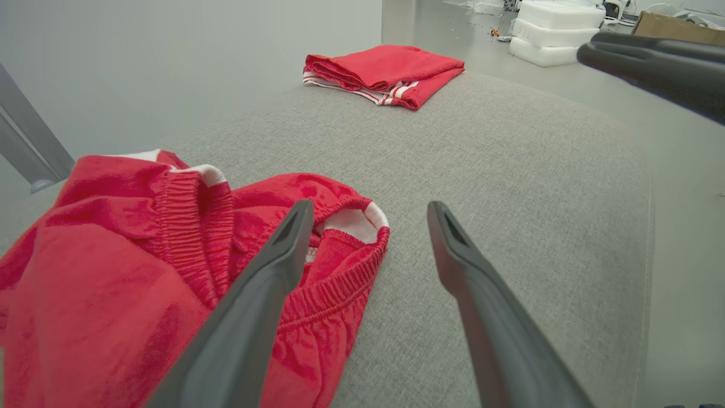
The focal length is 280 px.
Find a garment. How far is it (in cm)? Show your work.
Position in the image: (393, 74)
Edges: (305, 63), (447, 83)
Size in pixels = √((447 - 305)² + (83 - 63)²) = 143 px
Real size ≈ 21.8 cm
Distance = focal length · real size / size in pixels = 280 · 21.8 / 143 = 42.7 cm
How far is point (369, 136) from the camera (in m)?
0.301
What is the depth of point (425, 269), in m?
0.185
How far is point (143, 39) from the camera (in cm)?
50.2
